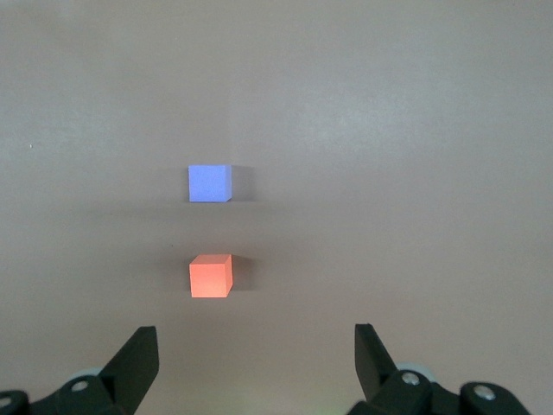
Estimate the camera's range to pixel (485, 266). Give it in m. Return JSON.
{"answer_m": 0.610}
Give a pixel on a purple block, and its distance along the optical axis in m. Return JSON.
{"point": [209, 184], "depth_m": 0.547}
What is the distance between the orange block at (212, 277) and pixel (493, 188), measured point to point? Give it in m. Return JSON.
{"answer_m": 0.519}
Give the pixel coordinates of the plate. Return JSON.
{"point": null}
